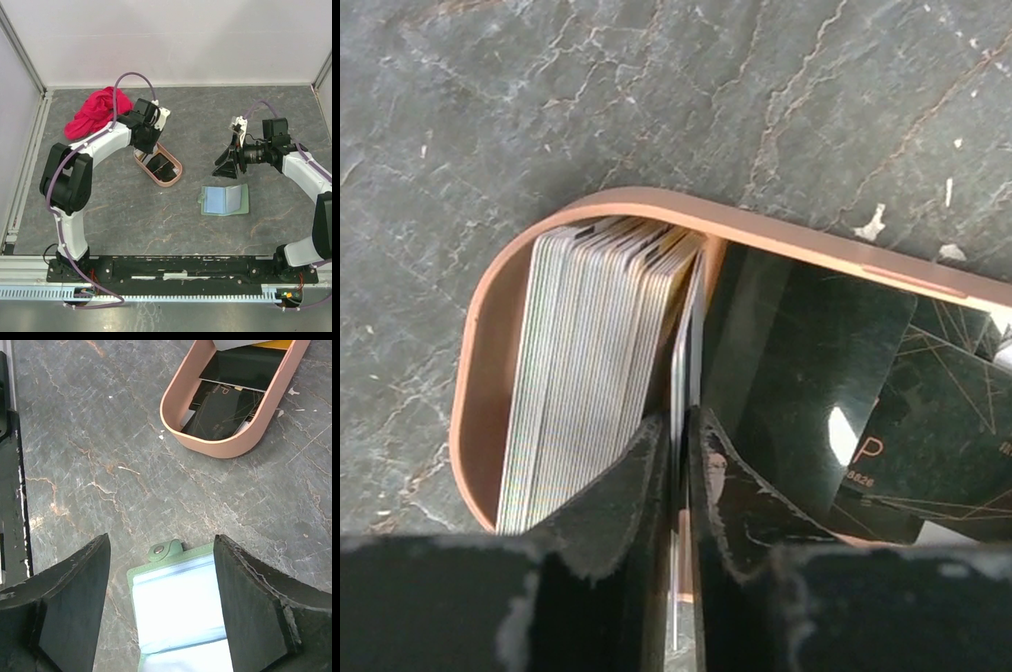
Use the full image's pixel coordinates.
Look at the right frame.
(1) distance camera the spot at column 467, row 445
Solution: About 17.2 cm.
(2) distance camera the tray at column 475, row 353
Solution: About 16.8 cm.
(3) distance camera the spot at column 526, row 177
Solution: About 17.5 cm.
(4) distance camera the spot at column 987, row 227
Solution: About 17.7 cm.
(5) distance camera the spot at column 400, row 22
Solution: About 16.3 cm.
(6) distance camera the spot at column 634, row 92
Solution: About 16.7 cm.
